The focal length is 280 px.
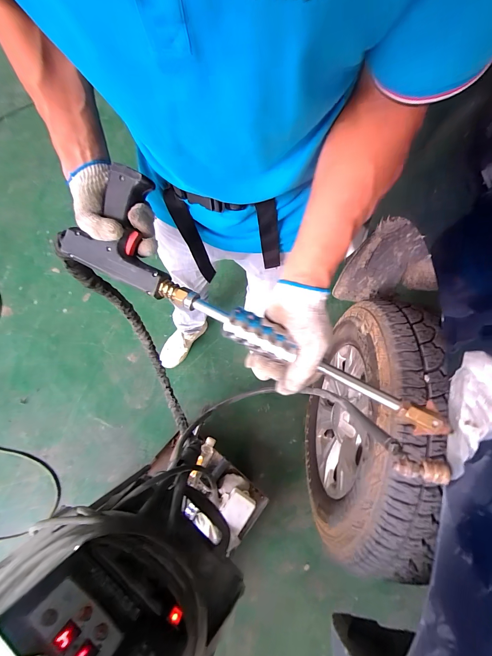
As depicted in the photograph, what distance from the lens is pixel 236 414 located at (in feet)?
3.68

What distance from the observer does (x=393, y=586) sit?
99.5 centimetres

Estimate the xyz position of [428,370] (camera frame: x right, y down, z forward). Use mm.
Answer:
(352, 82, 544)

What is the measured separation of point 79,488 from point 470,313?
4.245 ft

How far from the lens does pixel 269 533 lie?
0.98m

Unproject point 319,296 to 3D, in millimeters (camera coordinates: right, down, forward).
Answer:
(87, -36, 338)

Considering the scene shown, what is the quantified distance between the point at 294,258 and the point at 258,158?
11.9 centimetres

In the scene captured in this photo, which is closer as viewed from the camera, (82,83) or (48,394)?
(82,83)

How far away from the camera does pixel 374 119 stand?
306 mm

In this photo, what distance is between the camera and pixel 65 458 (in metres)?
1.04

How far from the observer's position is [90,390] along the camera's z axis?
1161 mm

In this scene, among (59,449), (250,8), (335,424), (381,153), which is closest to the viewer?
(250,8)

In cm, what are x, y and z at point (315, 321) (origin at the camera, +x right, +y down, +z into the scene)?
(8.1, -0.7, 33.0)

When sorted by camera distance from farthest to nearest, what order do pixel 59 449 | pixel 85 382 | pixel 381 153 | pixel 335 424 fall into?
pixel 85 382 > pixel 59 449 > pixel 335 424 > pixel 381 153

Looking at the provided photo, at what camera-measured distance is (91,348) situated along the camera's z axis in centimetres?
125.4

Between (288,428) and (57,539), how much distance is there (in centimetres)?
87.5

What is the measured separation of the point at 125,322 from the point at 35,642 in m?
1.16

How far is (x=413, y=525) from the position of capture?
49.1 cm

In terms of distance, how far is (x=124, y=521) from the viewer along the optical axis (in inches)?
17.36

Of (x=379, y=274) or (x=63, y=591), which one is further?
(x=379, y=274)

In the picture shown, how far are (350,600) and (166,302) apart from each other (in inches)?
54.74

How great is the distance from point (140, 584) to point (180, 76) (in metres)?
0.61

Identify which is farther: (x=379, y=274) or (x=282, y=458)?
(x=282, y=458)
